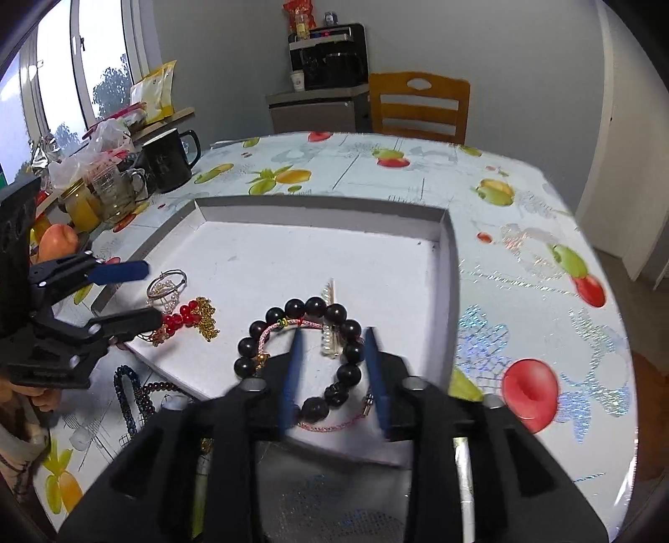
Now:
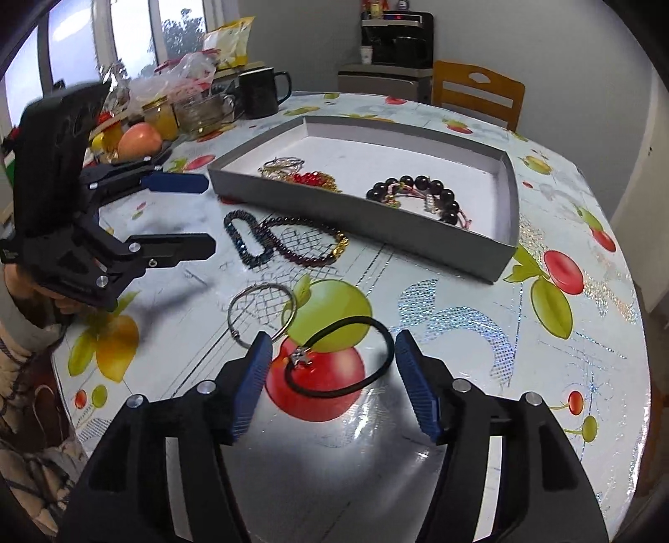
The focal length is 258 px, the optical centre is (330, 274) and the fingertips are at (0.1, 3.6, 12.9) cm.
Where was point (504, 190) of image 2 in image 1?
[444, 276]
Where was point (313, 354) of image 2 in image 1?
out of view
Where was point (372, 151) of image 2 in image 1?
[273, 238]
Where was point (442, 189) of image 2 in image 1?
[342, 321]
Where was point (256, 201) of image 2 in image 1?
[137, 354]
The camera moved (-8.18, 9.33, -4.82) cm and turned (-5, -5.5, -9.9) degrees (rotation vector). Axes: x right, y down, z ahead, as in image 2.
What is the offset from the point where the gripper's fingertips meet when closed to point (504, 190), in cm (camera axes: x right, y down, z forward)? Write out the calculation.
Match in image 1: (444, 276)
Lens distortion: too large to triangulate
Estimated depth ≈ 20.8 cm
Right of the camera ≈ 17.5 cm
Down from the camera ≈ -8.5 cm
From the fingertips = (right, down, depth) - fingertips = (17.5, -8.5, 20.8) - (0.1, 3.6, 12.9) = (17.4, -12.1, 7.9) cm
Would the fingertips close on that exact spot? no
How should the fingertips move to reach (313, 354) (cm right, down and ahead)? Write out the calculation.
Match in image 1: out of view, so can't triangulate
Estimated depth ≈ 13.8 cm
Right of the camera ≈ -1.0 cm
Down from the camera ≈ 4.4 cm
From the fingertips = (right, down, depth) - fingertips = (-1.0, 4.4, 13.8) - (0.1, 3.6, 12.9) = (-1.1, 0.8, 0.9) cm
Would the fingertips close on that exact spot? maybe
